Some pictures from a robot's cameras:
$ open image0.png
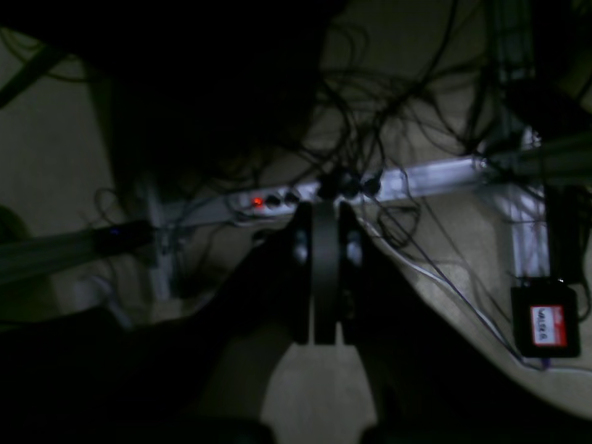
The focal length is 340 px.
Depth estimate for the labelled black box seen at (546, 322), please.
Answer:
About 0.580 m.
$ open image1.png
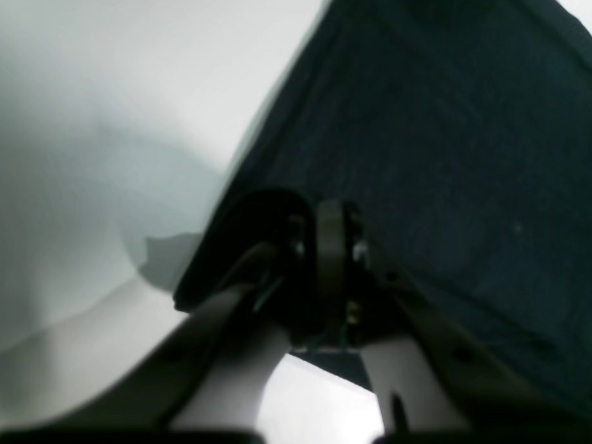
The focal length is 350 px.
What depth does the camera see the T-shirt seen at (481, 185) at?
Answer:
About 0.235 m.
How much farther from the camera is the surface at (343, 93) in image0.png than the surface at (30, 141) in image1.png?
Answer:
0.540 m.
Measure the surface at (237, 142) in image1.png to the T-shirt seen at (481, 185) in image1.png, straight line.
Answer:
About 0.169 m.
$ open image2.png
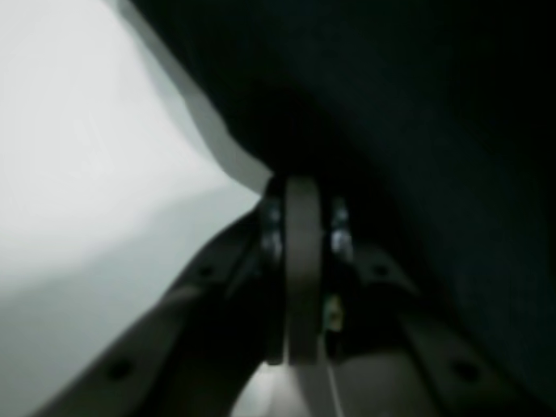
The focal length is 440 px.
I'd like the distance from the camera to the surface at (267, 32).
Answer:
About 0.114 m.
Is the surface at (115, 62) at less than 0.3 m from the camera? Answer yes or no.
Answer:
Yes.
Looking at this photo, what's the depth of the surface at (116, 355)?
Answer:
About 0.066 m.
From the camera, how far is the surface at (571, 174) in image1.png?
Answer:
About 0.262 m.
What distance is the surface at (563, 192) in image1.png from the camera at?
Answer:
About 0.258 m.
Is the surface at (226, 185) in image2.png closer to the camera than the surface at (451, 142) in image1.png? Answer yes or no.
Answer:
Yes.
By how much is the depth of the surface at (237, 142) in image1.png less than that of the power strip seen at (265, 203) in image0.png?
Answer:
0.512 m.
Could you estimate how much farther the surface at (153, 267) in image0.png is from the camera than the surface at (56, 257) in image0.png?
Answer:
About 0.216 m.
